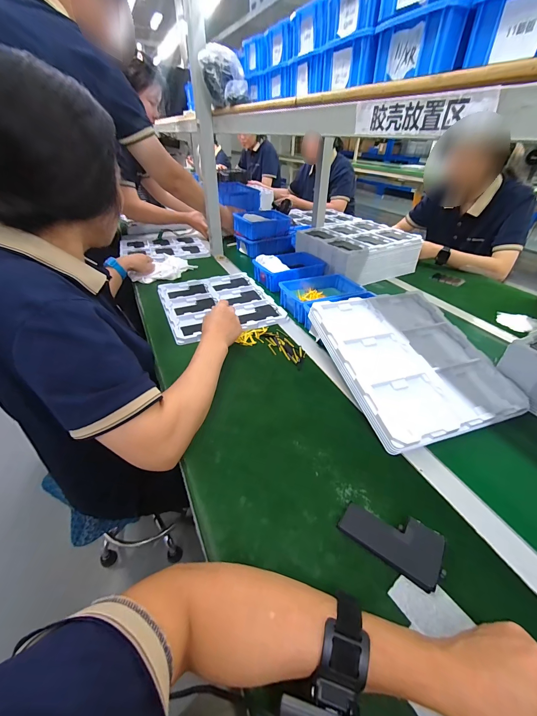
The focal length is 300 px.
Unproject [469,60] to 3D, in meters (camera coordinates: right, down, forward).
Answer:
(0.226, -0.336, 0.333)

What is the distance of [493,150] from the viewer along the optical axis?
3.170ft

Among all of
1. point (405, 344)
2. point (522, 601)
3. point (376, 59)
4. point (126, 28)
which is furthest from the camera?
point (126, 28)

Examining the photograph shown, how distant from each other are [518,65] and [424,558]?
480mm

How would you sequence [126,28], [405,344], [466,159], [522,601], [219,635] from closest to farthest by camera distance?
[219,635] → [522,601] → [405,344] → [126,28] → [466,159]

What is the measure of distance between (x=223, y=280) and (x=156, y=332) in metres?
0.307

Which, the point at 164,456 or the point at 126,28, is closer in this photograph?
the point at 164,456

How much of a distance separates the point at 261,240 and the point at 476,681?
1133 mm

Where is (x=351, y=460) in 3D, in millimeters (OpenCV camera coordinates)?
(123, 152, 438)

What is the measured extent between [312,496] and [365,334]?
319 millimetres

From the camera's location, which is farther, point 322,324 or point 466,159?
point 466,159

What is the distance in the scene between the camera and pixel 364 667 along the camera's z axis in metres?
0.226

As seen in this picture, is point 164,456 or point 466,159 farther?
point 466,159

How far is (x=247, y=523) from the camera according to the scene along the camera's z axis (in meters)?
0.365

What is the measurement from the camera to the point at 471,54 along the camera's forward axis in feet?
1.082

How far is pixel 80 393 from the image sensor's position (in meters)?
0.363

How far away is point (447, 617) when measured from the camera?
0.297 m

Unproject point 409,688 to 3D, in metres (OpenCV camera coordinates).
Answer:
(0.105, 0.247, 0.221)

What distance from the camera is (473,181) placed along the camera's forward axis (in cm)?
105.2

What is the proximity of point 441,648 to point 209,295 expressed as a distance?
792mm

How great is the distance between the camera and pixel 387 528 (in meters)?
0.357

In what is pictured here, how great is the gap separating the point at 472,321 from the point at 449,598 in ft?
2.167

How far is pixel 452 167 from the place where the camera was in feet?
3.534
